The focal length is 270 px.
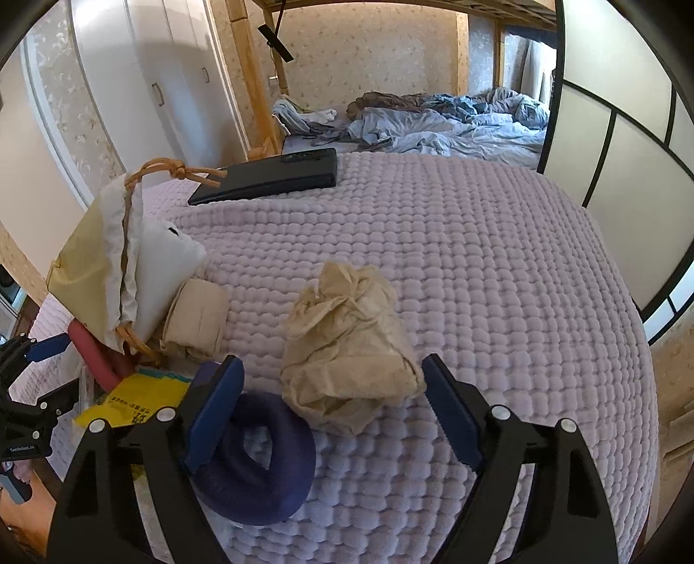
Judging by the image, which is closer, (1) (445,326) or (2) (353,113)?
(1) (445,326)

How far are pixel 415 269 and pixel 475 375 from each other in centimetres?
7.9

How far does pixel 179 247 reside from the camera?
14.0cm

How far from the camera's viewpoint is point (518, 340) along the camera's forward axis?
0.13 metres

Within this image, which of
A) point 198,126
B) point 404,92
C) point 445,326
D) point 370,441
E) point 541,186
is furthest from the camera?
point 404,92

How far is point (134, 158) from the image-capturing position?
71.2 cm

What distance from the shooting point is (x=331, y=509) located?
9.4cm

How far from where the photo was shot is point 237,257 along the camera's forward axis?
20.0 centimetres

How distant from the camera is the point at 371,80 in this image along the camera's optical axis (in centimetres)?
186.3

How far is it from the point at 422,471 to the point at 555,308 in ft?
0.45

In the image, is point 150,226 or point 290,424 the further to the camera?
point 150,226

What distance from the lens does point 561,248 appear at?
0.17 m

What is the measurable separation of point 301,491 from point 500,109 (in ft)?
7.95

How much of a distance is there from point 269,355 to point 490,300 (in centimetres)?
13.9

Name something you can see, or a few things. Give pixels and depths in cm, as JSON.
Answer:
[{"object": "rumpled bed", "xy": [438, 126], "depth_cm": 120.0}, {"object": "crumpled brown paper", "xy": [347, 347], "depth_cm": 9.7}]

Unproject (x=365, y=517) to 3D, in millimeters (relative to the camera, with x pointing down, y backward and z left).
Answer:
(102, -89, -14)

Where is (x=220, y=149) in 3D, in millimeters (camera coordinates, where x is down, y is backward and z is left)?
(-1068, -1667, 850)

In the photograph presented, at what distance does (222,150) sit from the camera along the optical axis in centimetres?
171.3
